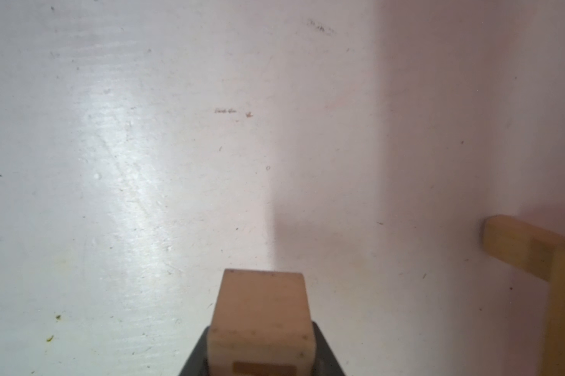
Camera-to-block at (x=260, y=338) range?
1: 3.1 cm
2: 2.1 cm
3: 7.0 cm
4: 4.7 cm
3
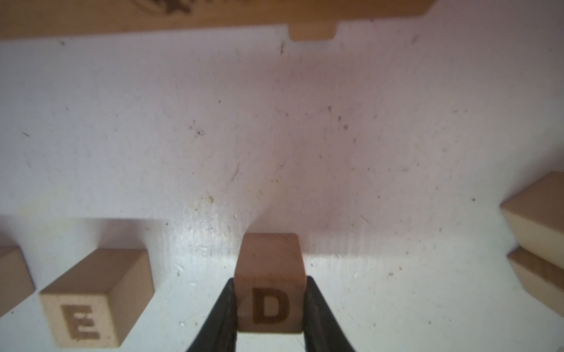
Camera-to-block at (x=269, y=280) range?
1: 8.1 cm
2: 4.2 cm
1
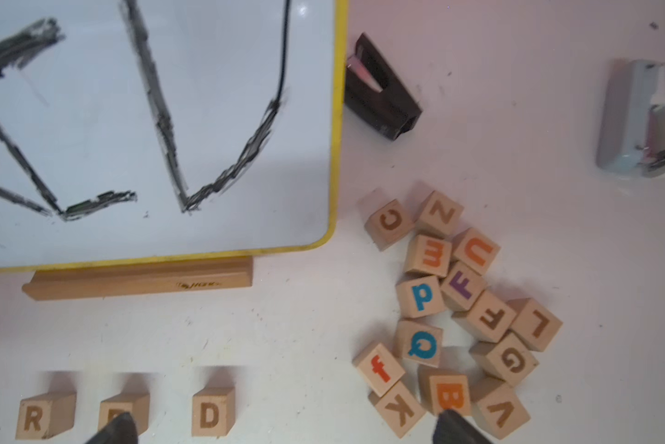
Camera-to-wooden stand at (x=220, y=272) range?
1: 13.8 cm
2: 25.4 cm
3: 46.9 cm
4: 86.6 cm
2
